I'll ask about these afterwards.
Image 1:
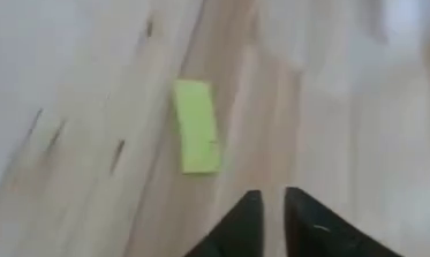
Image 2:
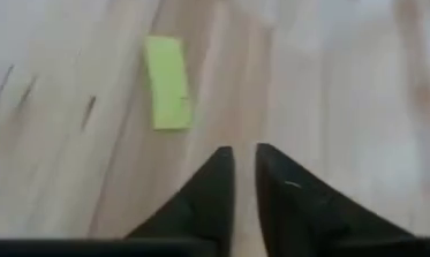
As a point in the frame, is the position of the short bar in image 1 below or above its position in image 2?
Below.
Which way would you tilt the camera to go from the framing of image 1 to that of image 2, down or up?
Down.
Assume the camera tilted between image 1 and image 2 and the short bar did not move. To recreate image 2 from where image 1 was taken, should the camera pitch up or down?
Down.
